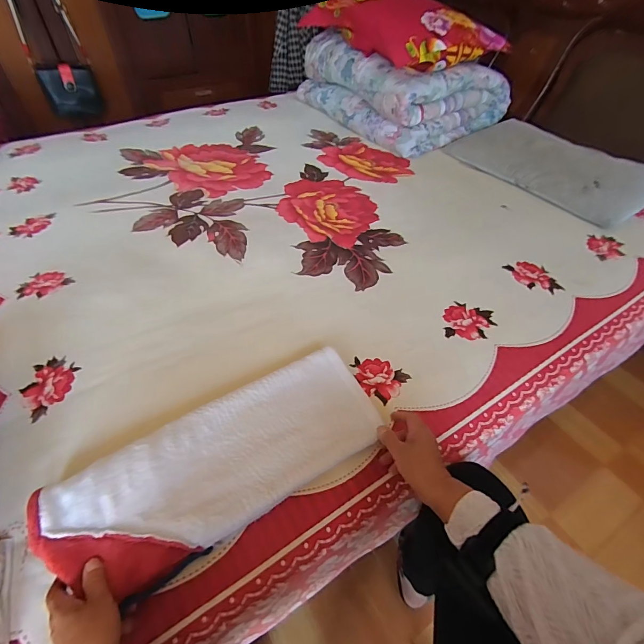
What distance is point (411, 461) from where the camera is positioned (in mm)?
477

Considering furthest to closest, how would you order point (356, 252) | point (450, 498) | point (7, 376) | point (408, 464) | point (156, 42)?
point (156, 42) → point (356, 252) → point (7, 376) → point (408, 464) → point (450, 498)

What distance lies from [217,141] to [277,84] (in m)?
0.901

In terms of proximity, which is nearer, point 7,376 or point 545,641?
point 545,641

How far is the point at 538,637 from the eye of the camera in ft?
1.049

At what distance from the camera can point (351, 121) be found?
4.400ft

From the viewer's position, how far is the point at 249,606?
46.2 cm

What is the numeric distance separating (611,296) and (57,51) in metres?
2.108

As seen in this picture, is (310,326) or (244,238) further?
(244,238)

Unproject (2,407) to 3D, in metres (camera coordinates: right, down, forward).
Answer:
(-0.511, 0.137, 0.597)

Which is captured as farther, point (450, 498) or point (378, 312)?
point (378, 312)

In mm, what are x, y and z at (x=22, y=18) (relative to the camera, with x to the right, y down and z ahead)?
(-1135, -1151, 1416)

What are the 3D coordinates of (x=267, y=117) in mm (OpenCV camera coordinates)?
(-212, -803, 1466)

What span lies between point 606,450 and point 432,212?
0.796m

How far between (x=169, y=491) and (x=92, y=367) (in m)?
0.302

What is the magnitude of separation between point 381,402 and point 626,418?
982 mm

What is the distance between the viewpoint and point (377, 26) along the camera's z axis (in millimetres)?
1156

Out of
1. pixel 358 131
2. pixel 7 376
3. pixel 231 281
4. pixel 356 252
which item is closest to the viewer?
pixel 7 376

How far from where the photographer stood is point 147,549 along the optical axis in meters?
0.417

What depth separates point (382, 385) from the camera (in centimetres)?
64.2

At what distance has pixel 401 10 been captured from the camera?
110.1 centimetres

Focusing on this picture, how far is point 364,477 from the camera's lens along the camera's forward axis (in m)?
0.542

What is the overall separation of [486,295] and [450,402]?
28.2cm
